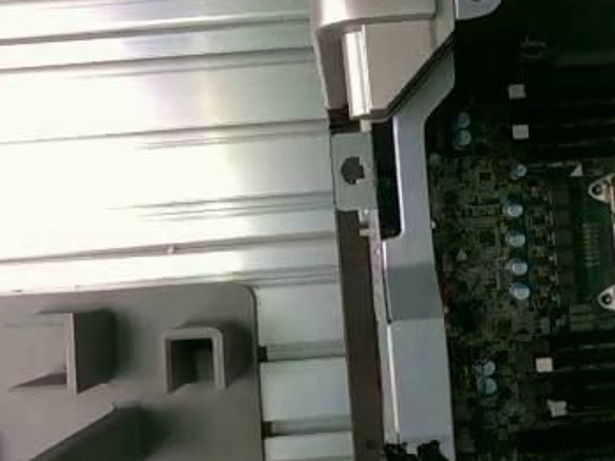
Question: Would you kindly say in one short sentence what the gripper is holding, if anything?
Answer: The gripper doesn't appear to be holding anything in this photo.

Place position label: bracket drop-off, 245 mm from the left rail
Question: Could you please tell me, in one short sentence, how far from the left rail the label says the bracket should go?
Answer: The label says the bracket should go 245 mm from the left rail.

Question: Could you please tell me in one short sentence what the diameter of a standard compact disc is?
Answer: A standard compact disc is 120 mm in diameter.

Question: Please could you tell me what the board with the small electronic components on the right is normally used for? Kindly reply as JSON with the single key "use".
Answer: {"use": "connecting electronic components so they can work together"}

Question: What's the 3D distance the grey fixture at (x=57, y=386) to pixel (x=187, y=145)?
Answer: about 13.8 cm

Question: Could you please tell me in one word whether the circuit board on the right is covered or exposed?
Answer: Exposed

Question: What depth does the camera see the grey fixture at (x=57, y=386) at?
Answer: about 34.1 cm

